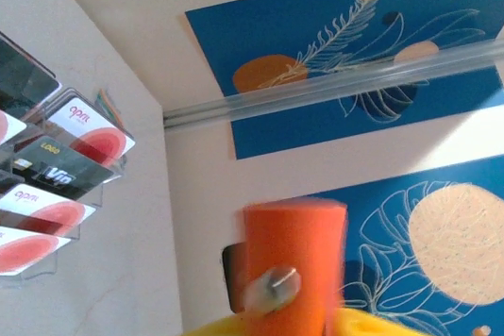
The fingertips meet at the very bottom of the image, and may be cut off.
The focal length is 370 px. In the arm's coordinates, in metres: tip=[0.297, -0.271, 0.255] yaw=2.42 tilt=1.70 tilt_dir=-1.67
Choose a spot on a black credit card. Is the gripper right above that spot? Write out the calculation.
Black credit card: at (53, 168)
Where the gripper would land: left of the image
Error right in the image ≈ -0.118 m, ignoring height (the point only appears right of the landing spot because of the viewpoint)
Error up in the image ≈ 0.155 m
Image right, in the arm's axes = (cos(yaw), sin(yaw)) = (cos(2.42), sin(2.42)) = (-0.751, 0.661)
Image up, in the arm's axes = (-sin(yaw), cos(yaw)) = (-0.661, -0.751)
Move = error right * image right + error up * image up = -0.118 * (-0.751, 0.661) + 0.155 * (-0.661, -0.751) = (-0.014, -0.194) m
New position = tip + move = (0.297, -0.271) + (-0.014, -0.194) = (0.283, -0.465) m
Length of the move = sqrt((-0.014)^2 + (-0.194)^2) = 0.195 m
Lined up (within 0.02 m)? 0.195 >= 0.02, so no
